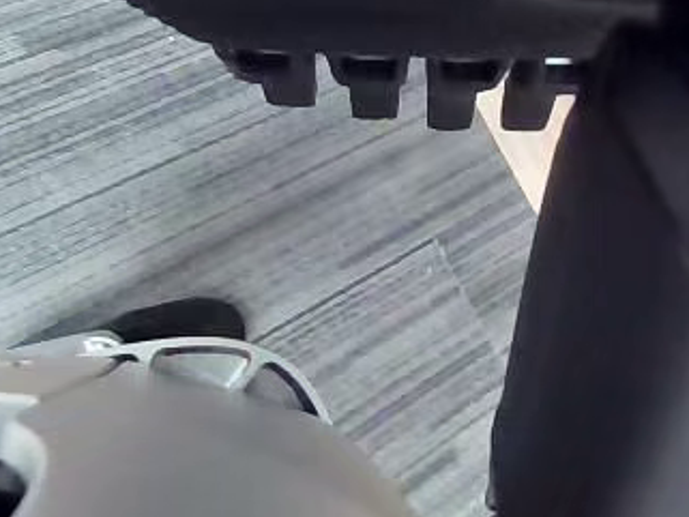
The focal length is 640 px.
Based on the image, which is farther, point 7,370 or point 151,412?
point 7,370

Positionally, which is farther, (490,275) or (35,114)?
(490,275)

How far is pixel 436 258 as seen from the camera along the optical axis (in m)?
0.648

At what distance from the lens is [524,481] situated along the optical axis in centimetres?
6.3

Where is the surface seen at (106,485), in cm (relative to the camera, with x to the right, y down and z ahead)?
(-2.7, 2.6, 8.1)

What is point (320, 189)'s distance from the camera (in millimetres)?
627

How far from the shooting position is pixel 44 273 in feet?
1.901

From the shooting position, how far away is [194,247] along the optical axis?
0.603 m

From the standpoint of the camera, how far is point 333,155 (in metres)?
0.631

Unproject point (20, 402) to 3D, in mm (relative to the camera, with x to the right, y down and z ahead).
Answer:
(-51, 22, 112)

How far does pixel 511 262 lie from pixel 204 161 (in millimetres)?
324

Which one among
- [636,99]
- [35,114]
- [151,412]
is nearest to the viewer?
[636,99]

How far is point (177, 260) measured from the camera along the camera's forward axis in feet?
1.967

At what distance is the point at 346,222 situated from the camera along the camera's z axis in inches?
24.83

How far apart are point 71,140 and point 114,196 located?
60 mm

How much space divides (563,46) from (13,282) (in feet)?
1.941

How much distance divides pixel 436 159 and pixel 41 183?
0.360 metres

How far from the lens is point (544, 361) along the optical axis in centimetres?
6.0

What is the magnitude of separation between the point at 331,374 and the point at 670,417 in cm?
58.4

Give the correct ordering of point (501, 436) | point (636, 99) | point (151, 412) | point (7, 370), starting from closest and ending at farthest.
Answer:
point (636, 99), point (501, 436), point (151, 412), point (7, 370)

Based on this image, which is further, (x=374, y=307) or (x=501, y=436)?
(x=374, y=307)

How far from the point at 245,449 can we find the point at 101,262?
0.533 metres

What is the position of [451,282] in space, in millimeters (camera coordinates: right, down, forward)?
(110, 24, 650)
